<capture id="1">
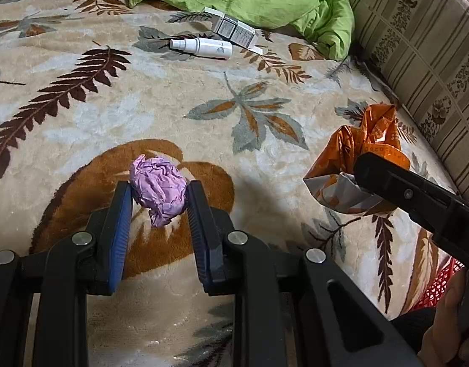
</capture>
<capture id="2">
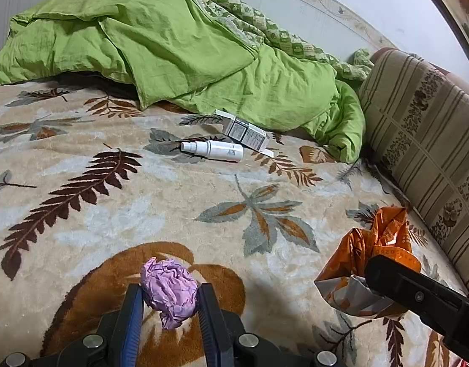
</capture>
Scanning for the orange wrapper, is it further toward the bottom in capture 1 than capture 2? no
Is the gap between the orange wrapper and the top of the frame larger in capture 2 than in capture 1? yes
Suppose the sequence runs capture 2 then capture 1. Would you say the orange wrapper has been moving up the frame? yes
